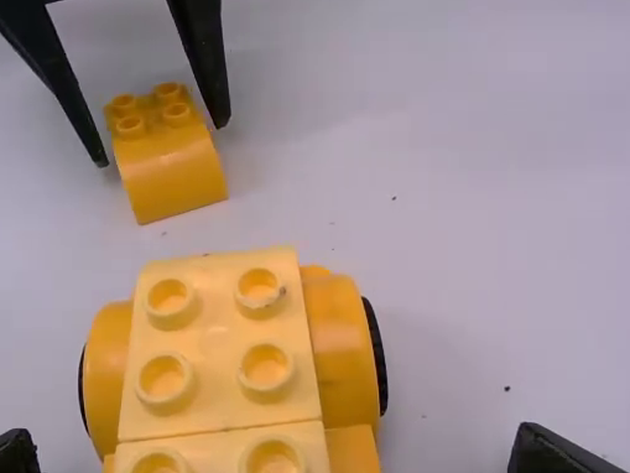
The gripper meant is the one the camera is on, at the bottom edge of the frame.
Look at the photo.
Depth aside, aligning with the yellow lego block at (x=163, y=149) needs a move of four centimetres left and four centimetres up.
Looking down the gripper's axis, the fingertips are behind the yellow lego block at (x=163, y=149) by nine centimetres.
